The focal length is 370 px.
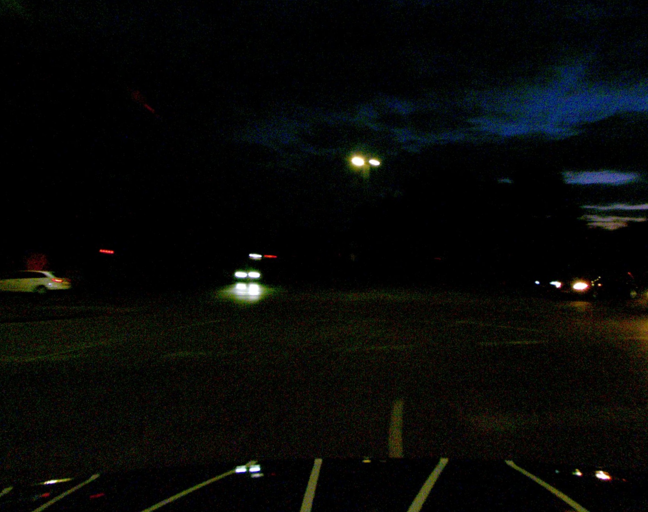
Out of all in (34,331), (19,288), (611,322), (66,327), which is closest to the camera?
(34,331)

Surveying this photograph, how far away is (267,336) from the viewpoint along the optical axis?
9096 millimetres

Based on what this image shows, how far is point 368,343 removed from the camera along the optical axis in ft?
27.1

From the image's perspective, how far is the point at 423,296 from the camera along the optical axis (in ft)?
70.3

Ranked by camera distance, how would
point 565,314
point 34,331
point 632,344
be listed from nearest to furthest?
point 632,344 < point 34,331 < point 565,314

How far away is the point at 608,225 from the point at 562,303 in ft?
131

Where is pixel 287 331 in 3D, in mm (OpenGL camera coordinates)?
(-1005, -2017, -9903)

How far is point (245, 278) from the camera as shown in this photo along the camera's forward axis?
3791 centimetres

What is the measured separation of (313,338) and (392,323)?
324 centimetres

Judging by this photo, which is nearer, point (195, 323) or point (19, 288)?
point (195, 323)

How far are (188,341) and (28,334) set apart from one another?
14.2ft

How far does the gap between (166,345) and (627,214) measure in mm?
56215

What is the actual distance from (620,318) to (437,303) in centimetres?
656

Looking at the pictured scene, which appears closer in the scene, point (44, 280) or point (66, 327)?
point (66, 327)

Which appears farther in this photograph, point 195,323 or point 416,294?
point 416,294

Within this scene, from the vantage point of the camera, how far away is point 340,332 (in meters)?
9.94

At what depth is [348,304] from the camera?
1655 cm

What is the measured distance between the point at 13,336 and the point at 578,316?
54.6 ft

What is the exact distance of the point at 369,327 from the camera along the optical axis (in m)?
10.4

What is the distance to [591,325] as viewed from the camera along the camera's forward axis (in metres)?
10.8

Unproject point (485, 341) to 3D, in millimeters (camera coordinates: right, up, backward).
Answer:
(3677, -1949, -8482)

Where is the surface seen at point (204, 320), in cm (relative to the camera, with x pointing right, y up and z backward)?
(-378, -203, -1154)

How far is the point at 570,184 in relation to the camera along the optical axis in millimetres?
38797
